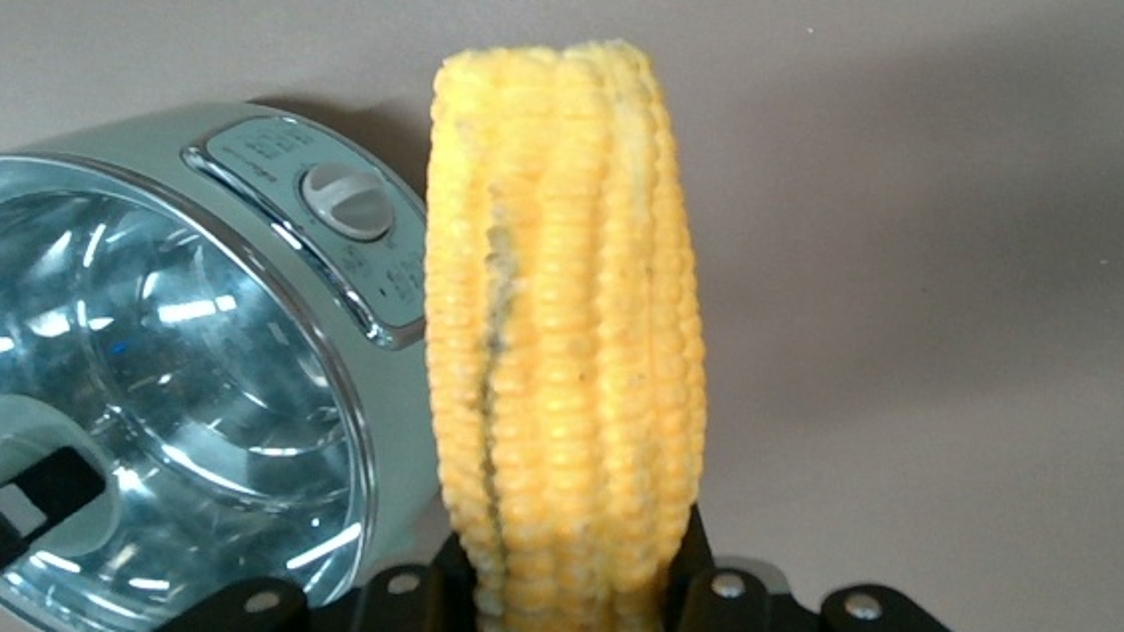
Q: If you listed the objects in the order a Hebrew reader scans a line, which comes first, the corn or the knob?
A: The corn.
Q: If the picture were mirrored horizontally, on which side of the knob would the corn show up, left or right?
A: Left.
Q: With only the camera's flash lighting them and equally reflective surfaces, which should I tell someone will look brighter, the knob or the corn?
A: The corn.
